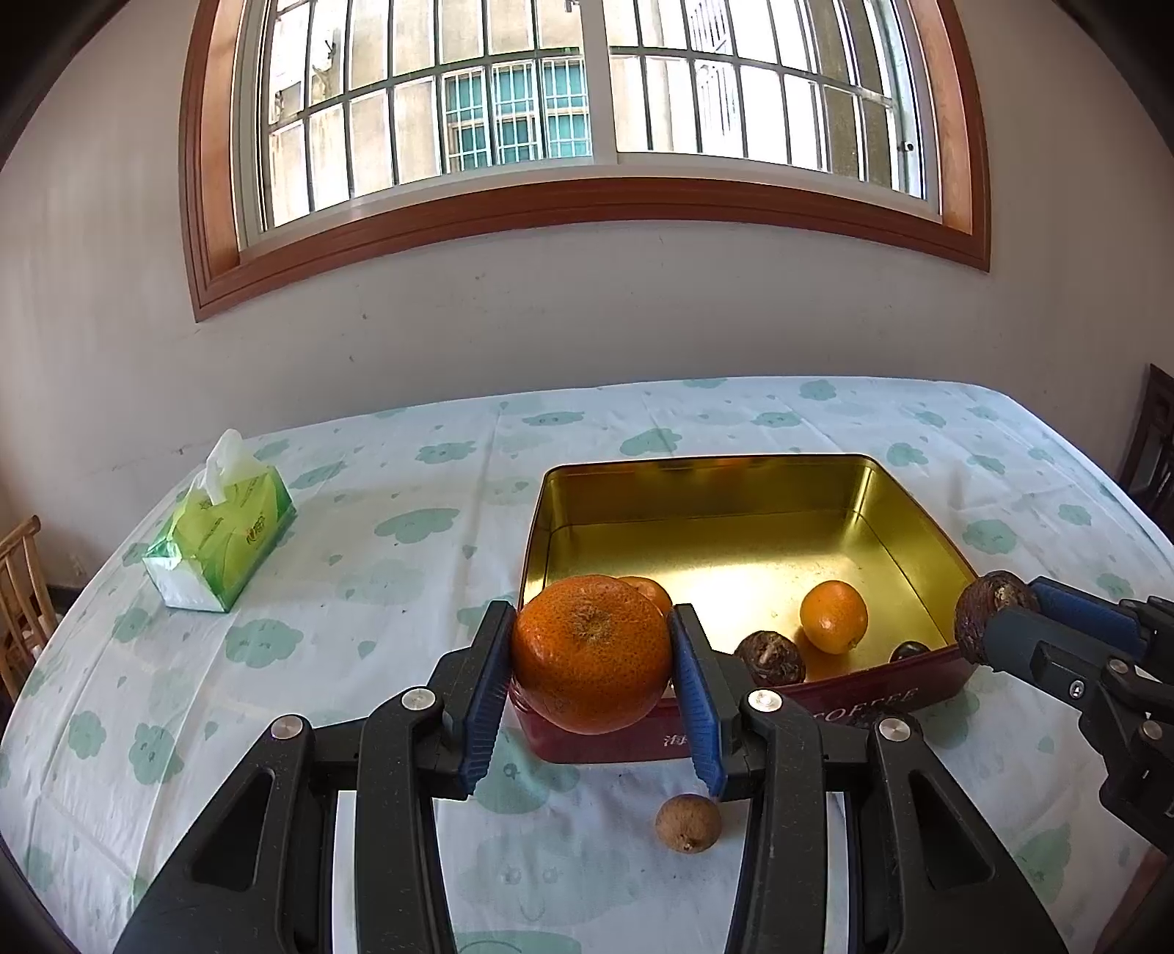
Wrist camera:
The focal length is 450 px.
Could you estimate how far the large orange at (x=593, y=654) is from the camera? 9.8 centimetres
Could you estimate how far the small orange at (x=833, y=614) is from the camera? 19.8 centimetres
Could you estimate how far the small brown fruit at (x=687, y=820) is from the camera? 13.1 centimetres
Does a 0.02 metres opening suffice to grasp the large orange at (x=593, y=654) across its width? no
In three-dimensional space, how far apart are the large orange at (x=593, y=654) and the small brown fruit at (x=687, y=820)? 9.4 centimetres
